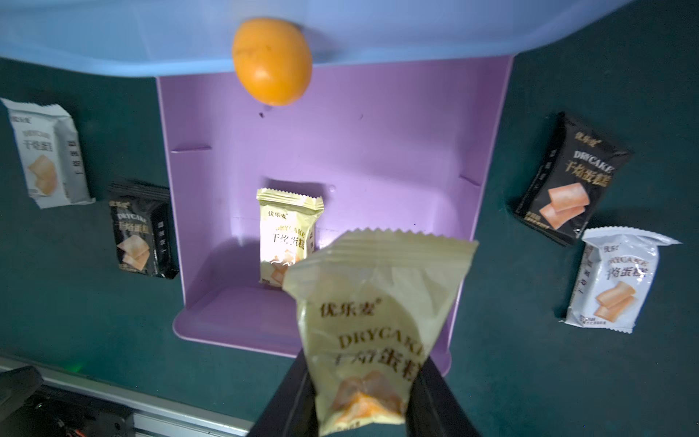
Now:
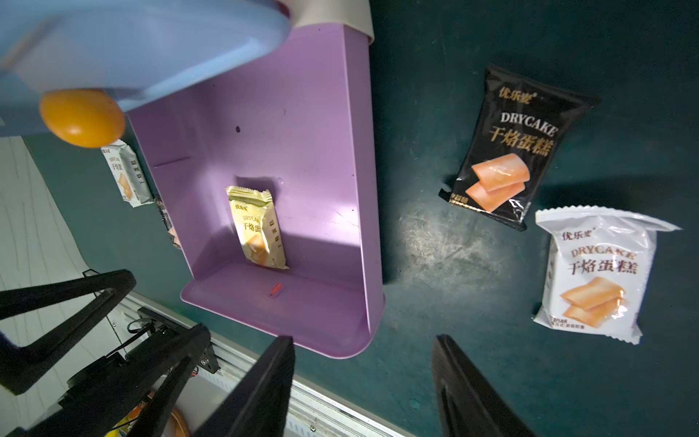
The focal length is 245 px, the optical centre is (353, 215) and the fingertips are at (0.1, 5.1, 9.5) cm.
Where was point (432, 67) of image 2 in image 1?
[514, 107]
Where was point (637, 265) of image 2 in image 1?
[647, 270]
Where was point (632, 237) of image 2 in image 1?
[646, 249]
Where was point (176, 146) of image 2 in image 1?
[197, 132]
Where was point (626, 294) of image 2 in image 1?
[635, 293]
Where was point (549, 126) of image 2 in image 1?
[606, 165]
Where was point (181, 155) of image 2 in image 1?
[202, 144]
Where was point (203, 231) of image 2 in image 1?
[205, 243]
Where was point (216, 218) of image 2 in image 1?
[221, 228]
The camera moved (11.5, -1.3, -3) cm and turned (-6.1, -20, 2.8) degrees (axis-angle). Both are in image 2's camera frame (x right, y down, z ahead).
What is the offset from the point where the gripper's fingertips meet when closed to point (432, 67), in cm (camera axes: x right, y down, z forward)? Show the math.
Same point in image 1: (514, 107)
Lens distortion: small
Corrected for the turn = (514, 107) rotated by (6.1, 20, -2.8) degrees = (694, 5)
Shift in x = 694 - 432 = 262 px
Pixels from centre = 694 - 353 = 341 px
Depth = (focal length * move right - pixels from centre * move ahead) / shift = (245 * 11.5 - 341 * (-3)) / 262 = (2817.5 - (-1023)) / 262 = 3840.5 / 262 = 14.7 cm
Right of the camera ≈ 4.8 cm
Down from the camera ≈ -8.2 cm
From the fingertips = (right, down, depth) - fingertips = (4.8, -8.2, 14.7) - (0.1, 5.1, 9.5) = (4.7, -13.3, 5.2) cm
Would the fingertips close on that exact spot? no
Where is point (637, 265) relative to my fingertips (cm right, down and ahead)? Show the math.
Same point in image 1: (647, 270)
Lens distortion: small
Corrected for the turn = (647, 270) rotated by (6.1, 20, -2.8) degrees = (1021, 249)
Shift in x = 1021 - 637 = 384 px
Pixels from centre = 1021 - 353 = 668 px
Depth = (focal length * move right - pixels from centre * move ahead) / shift = (245 * 11.5 - 668 * (-3)) / 384 = (2817.5 - (-2004)) / 384 = 4821.5 / 384 = 12.6 cm
Right of the camera = (x - centre x) * depth / focal length = (637 - 353) * 12.6 / 245 = 14.6 cm
Down from the camera = (y - centre y) * depth / focal length = (265 - 215) * 12.6 / 245 = 2.6 cm
From the fingertips = (right, down, depth) - fingertips = (14.6, 2.6, 12.6) - (0.1, 5.1, 9.5) = (14.5, -2.5, 3.1) cm
Would the fingertips close on that exact spot? no
